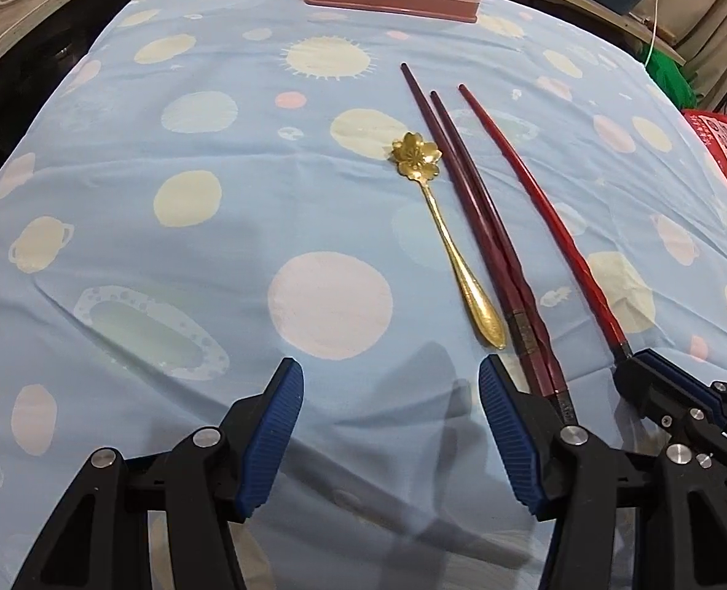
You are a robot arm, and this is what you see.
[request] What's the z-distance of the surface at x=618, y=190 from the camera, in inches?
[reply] The camera is 8 in from the surface at x=618, y=190.
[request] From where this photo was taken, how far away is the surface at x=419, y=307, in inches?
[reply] Roughly 6 in from the viewpoint.
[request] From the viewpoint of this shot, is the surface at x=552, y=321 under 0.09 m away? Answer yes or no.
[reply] No
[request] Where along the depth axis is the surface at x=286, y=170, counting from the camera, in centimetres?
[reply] Maybe 18 cm.
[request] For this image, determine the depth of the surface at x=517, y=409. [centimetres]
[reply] 9 cm from the camera.
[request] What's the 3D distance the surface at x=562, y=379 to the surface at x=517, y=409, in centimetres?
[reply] roughly 7 cm
